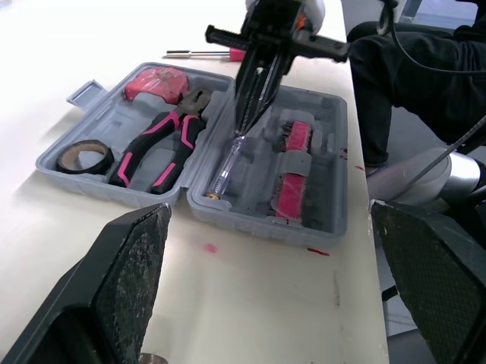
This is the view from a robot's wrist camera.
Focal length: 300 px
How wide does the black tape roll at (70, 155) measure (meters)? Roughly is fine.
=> 0.05 meters
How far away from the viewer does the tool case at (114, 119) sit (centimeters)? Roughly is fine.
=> 30 centimeters
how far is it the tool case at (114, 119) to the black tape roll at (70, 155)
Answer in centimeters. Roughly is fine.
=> 6 centimeters
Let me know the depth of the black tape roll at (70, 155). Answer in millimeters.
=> 250 millimeters
